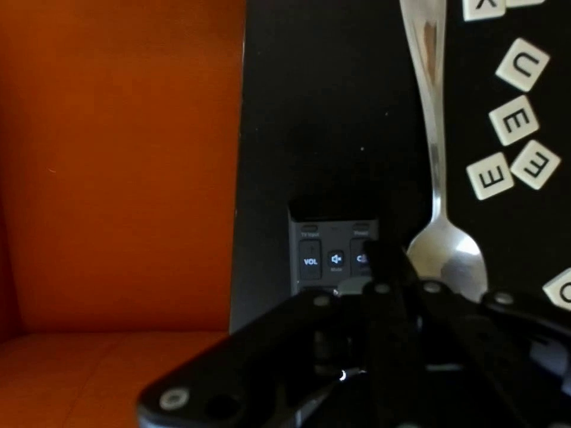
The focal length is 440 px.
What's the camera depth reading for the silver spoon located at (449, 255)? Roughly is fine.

Around 22 centimetres.

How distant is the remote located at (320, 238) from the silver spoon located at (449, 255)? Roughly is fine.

Around 7 centimetres.

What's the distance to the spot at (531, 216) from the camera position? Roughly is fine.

Around 22 centimetres.

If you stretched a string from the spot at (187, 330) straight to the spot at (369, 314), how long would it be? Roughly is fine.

Around 65 centimetres.

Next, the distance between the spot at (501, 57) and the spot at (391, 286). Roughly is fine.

Around 15 centimetres.

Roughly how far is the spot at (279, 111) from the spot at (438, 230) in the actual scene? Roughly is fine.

Around 10 centimetres.

